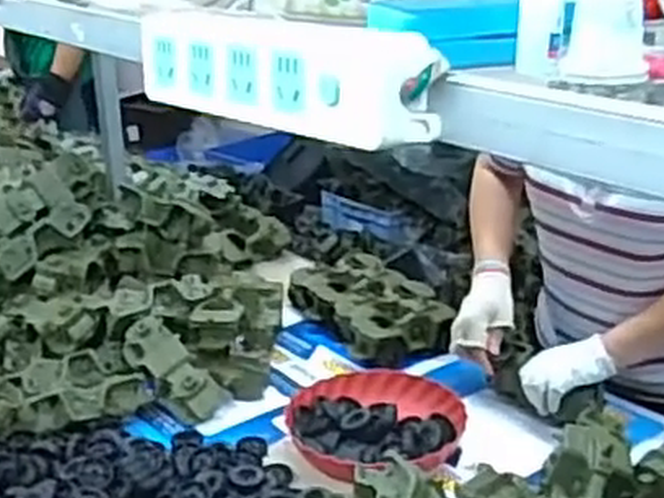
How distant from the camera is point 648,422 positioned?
1429 mm

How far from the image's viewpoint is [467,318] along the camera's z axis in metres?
1.495

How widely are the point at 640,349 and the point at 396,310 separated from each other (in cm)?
43.7

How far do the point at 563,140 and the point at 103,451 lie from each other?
39.92 inches

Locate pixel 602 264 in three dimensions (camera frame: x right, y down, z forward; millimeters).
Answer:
(384, 22, 1424)

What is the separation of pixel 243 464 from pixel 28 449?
295 millimetres

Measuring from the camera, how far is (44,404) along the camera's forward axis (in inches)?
55.30

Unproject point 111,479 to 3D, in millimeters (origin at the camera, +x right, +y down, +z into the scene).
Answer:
(-276, 288, 1223)

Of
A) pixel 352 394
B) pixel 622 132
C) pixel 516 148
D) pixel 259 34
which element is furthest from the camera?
pixel 352 394

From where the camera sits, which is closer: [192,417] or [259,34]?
[259,34]

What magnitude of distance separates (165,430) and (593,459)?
2.134 feet

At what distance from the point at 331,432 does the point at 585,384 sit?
0.353 meters

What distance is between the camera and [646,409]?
1447 mm

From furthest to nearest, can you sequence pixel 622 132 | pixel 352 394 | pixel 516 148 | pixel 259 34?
pixel 352 394
pixel 259 34
pixel 516 148
pixel 622 132

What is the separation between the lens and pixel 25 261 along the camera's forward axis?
1.621 metres

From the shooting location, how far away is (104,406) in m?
1.441

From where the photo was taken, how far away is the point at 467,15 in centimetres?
57.6

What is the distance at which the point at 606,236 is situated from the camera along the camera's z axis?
1.371m

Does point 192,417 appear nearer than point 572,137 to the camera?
No

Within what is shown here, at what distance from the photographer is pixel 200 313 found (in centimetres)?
153.1

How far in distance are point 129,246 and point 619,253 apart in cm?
79.3

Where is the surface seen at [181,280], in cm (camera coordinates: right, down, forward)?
(-24.3, 5.1, 158.4)
